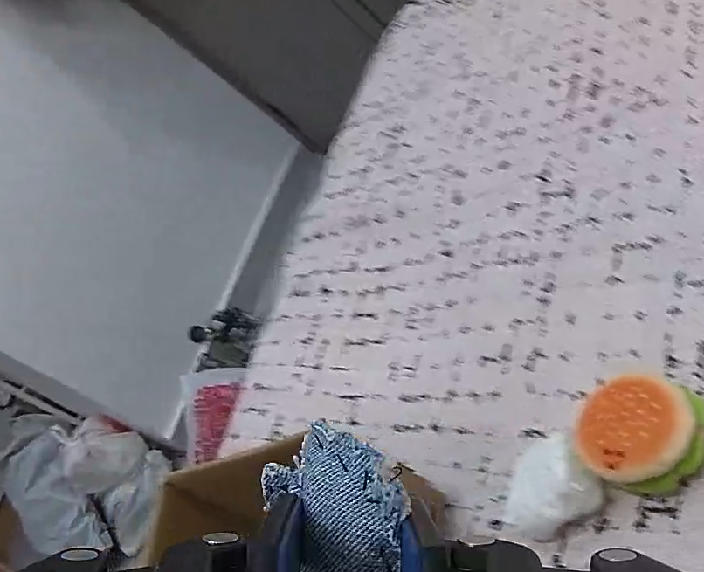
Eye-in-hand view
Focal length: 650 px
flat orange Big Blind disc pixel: can't see any flat orange Big Blind disc
